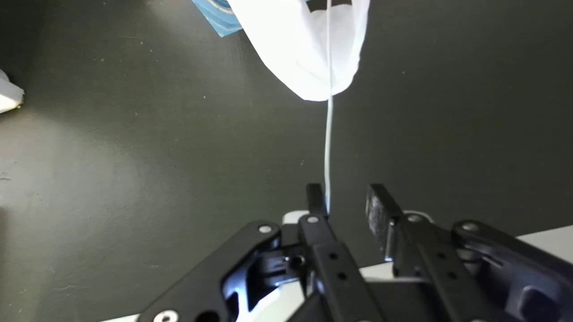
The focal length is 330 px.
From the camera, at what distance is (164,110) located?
321 mm

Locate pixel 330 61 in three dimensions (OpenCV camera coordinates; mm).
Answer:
(25, -61, 197)

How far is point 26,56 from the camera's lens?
1.293 ft

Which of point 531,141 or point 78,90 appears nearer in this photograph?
point 531,141

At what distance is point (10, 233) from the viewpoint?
32.8 cm

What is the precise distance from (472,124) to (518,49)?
2.75 inches

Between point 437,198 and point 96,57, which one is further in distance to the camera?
point 96,57

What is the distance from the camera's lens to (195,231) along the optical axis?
0.277m

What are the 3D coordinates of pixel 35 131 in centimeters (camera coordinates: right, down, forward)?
(-27.6, -3.5, 35.8)

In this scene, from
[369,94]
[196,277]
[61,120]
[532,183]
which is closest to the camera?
[196,277]

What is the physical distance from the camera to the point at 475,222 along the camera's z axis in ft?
0.400

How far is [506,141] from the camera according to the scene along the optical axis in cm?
23.7

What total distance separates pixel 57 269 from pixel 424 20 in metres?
0.393

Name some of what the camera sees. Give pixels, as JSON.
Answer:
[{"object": "white rope", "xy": [329, 134]}]

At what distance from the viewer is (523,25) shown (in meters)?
0.255

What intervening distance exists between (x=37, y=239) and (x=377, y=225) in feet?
1.076

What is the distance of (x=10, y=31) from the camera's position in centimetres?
41.2

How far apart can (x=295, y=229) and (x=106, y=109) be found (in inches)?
11.73
